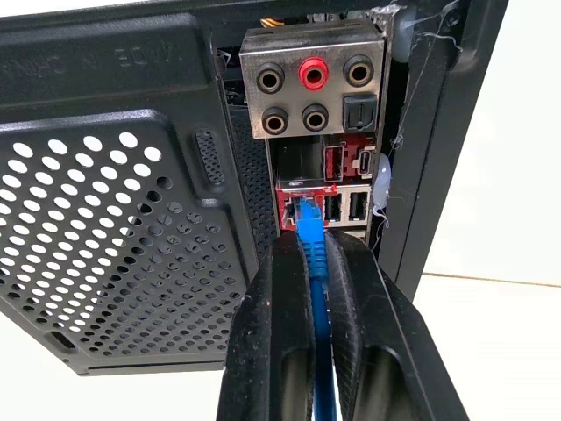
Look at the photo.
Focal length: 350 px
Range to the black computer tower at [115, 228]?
5 in
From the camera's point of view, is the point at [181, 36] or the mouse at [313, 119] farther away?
No mouse in view, so I can't say.
